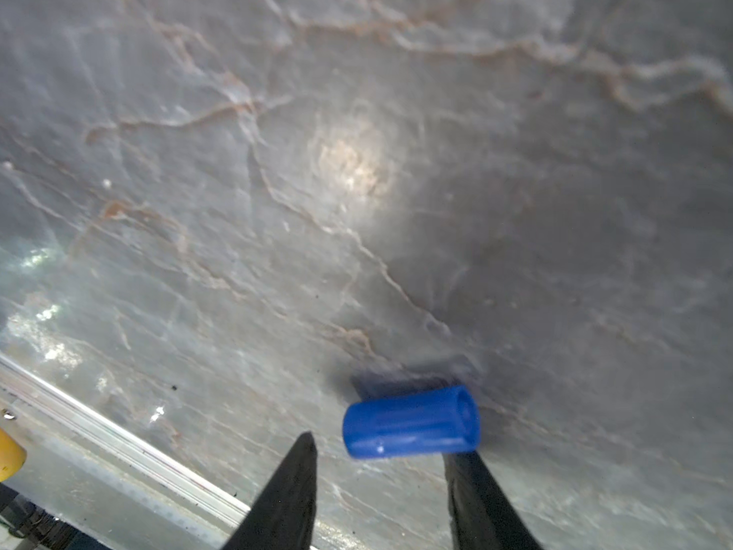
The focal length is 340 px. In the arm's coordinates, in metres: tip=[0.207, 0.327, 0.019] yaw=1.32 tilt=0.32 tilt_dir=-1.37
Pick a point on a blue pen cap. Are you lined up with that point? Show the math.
Blue pen cap: at (431, 421)
Spot straight below the gripper: (378, 451)
Gap right in the picture: about 0.012 m
Gap up in the picture: about 0.020 m
Picture right, in the arm's axes = (cos(yaw), sin(yaw)) = (cos(1.32), sin(1.32)) = (0.248, 0.969)
Picture up, in the arm's axes = (-sin(yaw), cos(yaw)) = (-0.969, 0.248)
Move = gap right * picture right + gap up * picture up = 0.012 * (0.248, 0.969) + 0.020 * (-0.969, 0.248) = (-0.016, 0.017) m
New position = tip + move = (0.207, 0.327) + (-0.016, 0.017) = (0.191, 0.344) m
Length of the move = sqrt((-0.016)^2 + 0.017^2) = 0.023 m
Lined up (within 0.02 m)? 0.023 >= 0.02, so no
